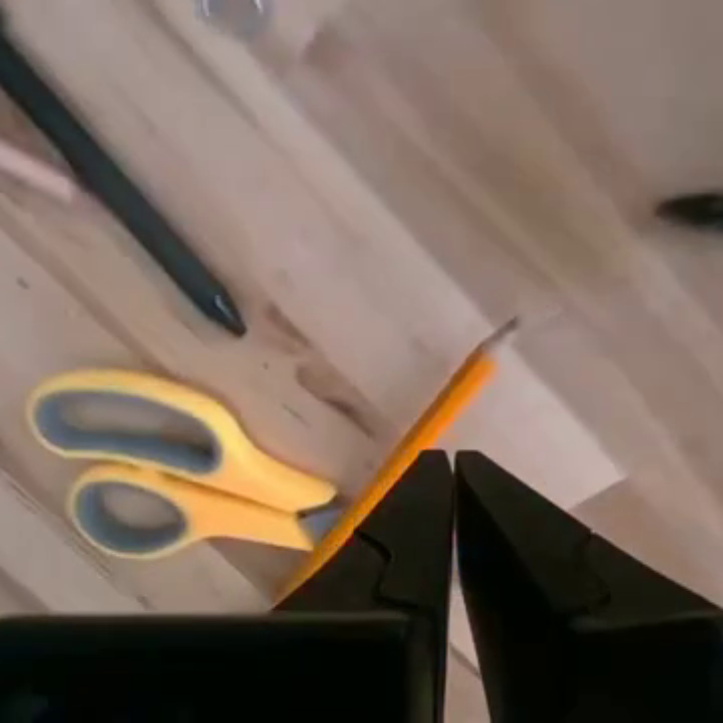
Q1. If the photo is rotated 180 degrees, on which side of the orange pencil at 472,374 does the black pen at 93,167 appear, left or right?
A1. right

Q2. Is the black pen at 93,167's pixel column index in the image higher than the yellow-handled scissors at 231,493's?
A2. no

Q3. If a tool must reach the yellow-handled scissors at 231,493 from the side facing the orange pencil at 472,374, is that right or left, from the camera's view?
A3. right

